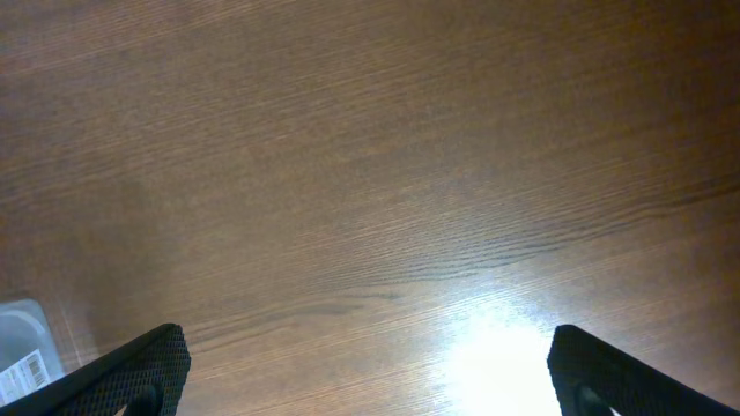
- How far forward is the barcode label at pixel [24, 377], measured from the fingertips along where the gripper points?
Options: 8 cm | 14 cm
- 14 cm
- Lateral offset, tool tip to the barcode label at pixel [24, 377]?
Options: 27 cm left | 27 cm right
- 27 cm left
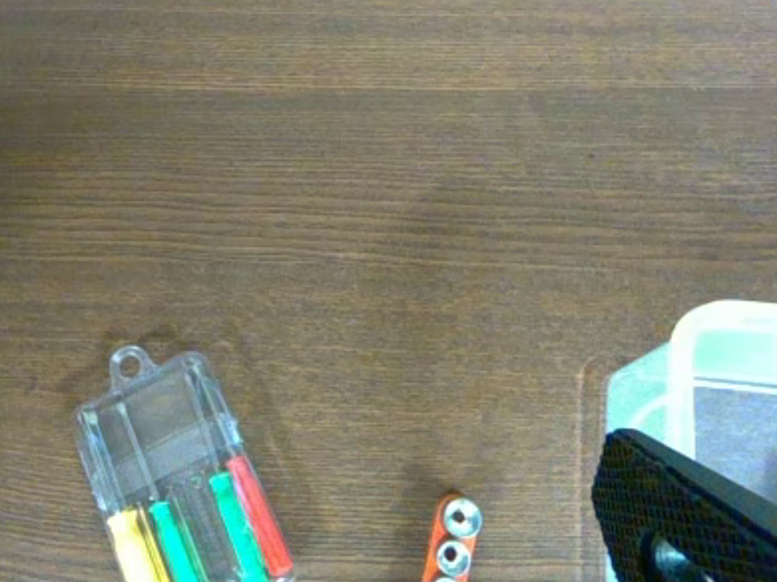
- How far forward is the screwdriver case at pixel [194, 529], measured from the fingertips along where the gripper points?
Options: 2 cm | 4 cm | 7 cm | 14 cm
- 14 cm
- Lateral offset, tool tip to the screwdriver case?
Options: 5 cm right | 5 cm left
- 5 cm left
